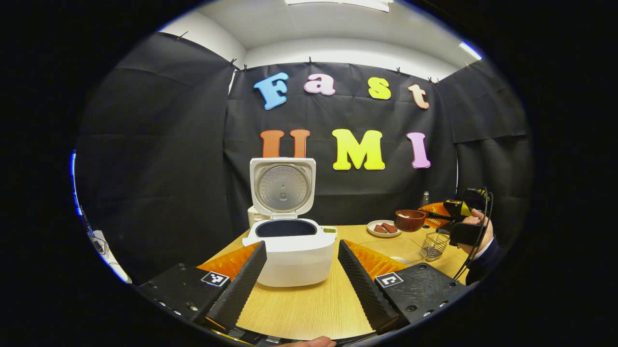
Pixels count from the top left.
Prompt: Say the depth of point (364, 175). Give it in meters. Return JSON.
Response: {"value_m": 0.955}

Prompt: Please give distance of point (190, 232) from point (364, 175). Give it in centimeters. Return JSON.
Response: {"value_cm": 114.1}

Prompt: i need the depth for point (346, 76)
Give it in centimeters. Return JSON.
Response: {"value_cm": 94.8}

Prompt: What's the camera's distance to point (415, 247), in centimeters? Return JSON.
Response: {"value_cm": 48.7}

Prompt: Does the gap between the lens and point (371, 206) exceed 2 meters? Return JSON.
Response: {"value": false}

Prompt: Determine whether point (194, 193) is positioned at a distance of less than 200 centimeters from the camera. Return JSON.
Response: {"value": true}

